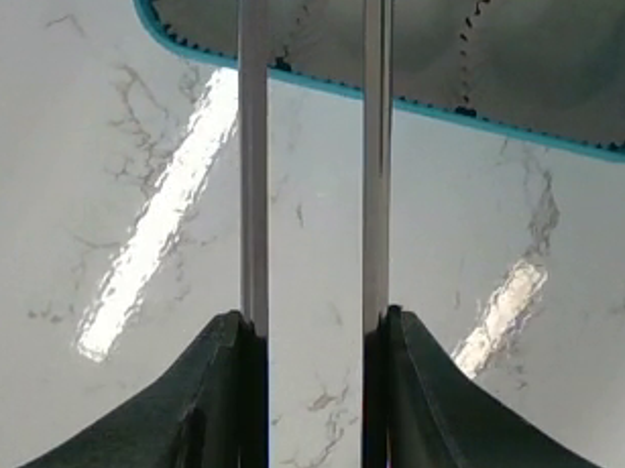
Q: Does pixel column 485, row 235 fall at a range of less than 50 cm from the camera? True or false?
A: True
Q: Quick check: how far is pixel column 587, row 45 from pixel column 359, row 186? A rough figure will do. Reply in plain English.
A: ~10 cm
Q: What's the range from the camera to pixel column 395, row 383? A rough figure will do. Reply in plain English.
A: Pixel column 395, row 383 sits about 12 cm away.
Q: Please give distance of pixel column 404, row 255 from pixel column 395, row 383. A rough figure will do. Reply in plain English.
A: That's roughly 21 cm.
